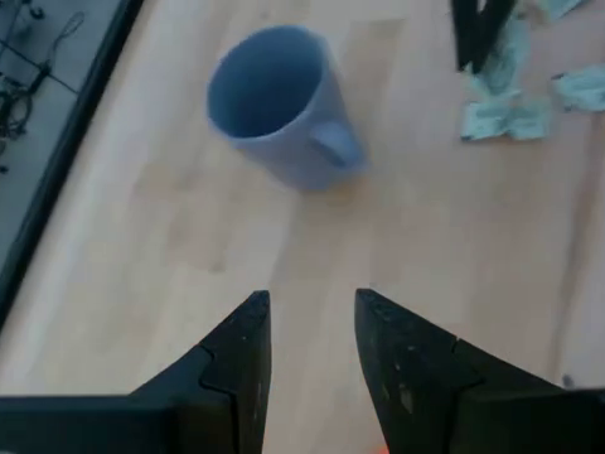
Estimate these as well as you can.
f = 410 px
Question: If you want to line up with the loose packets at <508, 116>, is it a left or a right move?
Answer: right

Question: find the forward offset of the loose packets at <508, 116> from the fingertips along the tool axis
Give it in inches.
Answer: 7.7 in

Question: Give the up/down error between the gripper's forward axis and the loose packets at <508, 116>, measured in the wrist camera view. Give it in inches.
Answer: 1.4 in up

